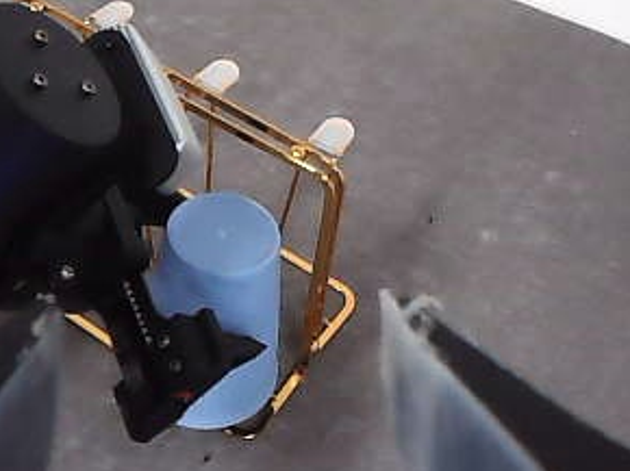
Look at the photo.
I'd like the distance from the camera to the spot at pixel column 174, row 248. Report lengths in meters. 0.460 meters
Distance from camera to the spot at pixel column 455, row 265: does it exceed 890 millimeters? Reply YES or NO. NO
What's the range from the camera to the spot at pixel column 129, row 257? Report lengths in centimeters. 33.9 centimeters
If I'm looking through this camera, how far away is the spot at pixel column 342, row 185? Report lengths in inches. 19.3 inches
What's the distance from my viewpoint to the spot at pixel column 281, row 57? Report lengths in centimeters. 78.1 centimeters
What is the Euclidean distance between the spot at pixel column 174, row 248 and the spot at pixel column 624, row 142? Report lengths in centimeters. 43.4 centimeters
